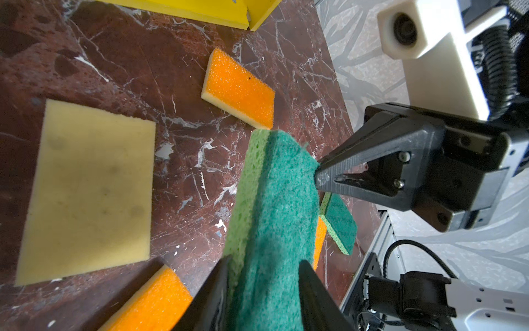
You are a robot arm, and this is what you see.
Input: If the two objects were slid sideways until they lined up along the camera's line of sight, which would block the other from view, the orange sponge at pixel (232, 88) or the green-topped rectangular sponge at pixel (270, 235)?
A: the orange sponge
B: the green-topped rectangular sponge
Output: B
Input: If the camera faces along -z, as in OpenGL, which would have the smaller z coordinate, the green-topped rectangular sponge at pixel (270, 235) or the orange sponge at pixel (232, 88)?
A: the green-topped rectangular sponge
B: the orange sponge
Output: B
